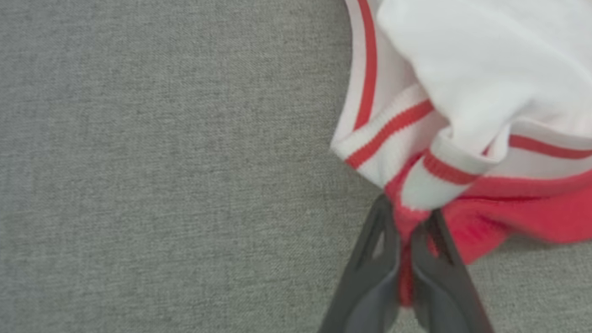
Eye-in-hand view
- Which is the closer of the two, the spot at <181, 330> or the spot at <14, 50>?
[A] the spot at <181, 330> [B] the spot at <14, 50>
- A
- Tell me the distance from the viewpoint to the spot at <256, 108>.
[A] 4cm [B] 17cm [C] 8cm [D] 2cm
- B
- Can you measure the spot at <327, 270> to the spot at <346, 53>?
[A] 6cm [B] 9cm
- B
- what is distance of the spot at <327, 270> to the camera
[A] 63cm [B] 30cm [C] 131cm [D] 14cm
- D
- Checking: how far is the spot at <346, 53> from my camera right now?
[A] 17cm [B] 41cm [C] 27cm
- A
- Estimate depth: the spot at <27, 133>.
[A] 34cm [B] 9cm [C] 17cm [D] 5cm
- C
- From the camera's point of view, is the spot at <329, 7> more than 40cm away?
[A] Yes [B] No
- B
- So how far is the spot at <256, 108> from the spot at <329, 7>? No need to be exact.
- 6cm
